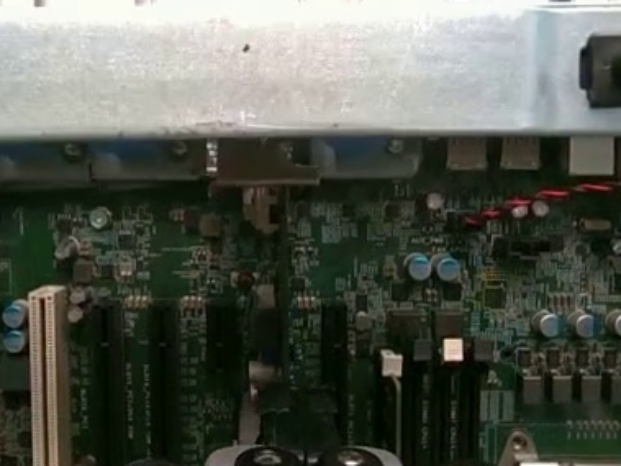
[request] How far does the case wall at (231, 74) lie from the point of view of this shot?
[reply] 80 millimeters
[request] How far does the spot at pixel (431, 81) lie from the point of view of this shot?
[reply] 81 millimeters
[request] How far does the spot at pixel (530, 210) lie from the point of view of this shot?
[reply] 233 millimeters
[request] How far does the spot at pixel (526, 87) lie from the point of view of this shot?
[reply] 82 millimeters
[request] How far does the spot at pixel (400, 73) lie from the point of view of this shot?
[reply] 81 millimeters
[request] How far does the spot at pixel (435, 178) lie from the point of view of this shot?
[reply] 231 millimeters
